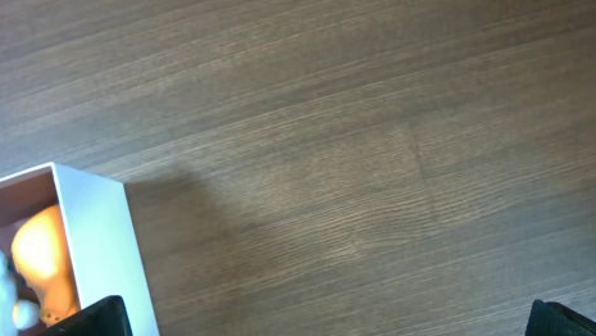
| lens-to-point (19, 263) distance | 329 millimetres |
| spatial distance point (223, 252) to point (490, 95) | 278 millimetres |
| point (490, 95) camera depth | 367 millimetres |
| depth at point (223, 252) | 370 millimetres |
| point (449, 146) distance from viewpoint | 362 millimetres |
| measured distance point (374, 213) to point (449, 146) | 90 millimetres |
| viewer distance to point (290, 80) | 397 millimetres |
| viewer distance to point (462, 5) | 390 millimetres |
